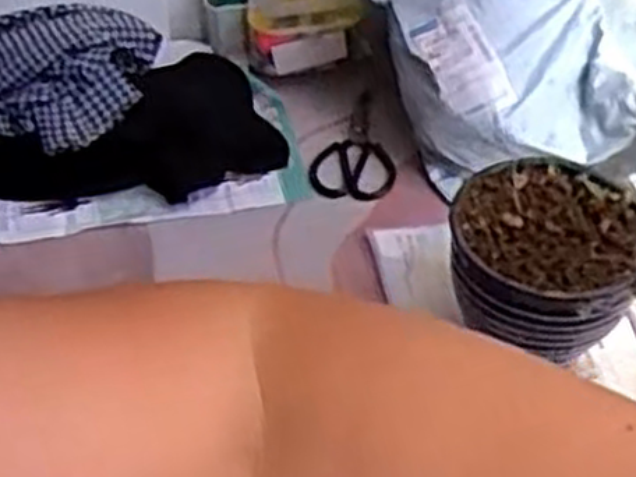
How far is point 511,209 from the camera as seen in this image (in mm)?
978

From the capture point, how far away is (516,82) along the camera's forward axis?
3.867ft

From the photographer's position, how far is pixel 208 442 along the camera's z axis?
0.301 m

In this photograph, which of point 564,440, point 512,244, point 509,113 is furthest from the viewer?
point 509,113

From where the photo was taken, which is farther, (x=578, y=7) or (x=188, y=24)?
(x=188, y=24)

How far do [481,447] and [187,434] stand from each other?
0.084 m

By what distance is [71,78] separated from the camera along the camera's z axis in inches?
48.98

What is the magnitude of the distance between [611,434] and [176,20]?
1205 mm

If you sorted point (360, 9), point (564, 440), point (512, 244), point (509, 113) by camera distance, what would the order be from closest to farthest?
1. point (564, 440)
2. point (512, 244)
3. point (509, 113)
4. point (360, 9)

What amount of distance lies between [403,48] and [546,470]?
0.916 m

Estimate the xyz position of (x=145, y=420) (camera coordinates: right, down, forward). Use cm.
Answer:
(-4.9, 5.2, 29.1)

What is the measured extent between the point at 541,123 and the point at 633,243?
294mm

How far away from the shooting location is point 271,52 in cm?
132.4

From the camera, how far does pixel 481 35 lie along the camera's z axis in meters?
1.177

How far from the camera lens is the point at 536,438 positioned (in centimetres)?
29.2

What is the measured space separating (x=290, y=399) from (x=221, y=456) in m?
0.027

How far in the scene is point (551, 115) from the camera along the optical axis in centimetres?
119.6

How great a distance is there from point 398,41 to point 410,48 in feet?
0.053

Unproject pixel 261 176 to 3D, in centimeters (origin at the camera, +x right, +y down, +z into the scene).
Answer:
(-6.7, -7.3, 122.6)

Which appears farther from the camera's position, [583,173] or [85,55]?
[85,55]

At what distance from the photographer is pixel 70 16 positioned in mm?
1282

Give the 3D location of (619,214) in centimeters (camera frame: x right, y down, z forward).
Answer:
(28.0, -2.2, 97.9)

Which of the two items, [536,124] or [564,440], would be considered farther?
[536,124]
